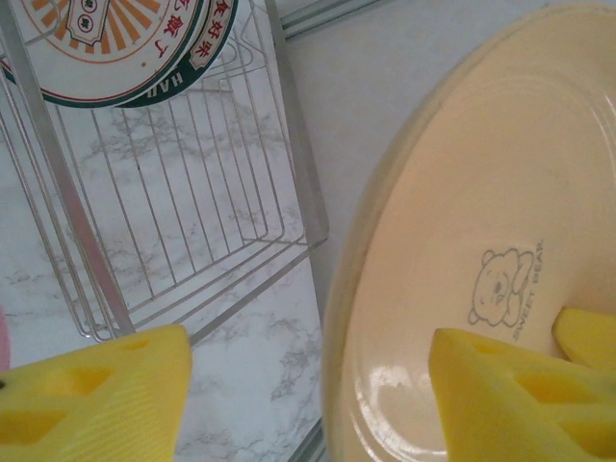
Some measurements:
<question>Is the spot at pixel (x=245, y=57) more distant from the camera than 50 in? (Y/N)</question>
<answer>N</answer>
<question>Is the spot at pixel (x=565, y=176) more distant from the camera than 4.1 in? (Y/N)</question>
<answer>Y</answer>
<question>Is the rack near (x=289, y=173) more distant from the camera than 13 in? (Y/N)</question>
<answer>Y</answer>
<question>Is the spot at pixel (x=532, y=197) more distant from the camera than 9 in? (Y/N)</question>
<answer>N</answer>
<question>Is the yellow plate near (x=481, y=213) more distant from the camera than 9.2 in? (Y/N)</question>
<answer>N</answer>
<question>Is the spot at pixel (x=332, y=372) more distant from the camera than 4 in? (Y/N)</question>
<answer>N</answer>
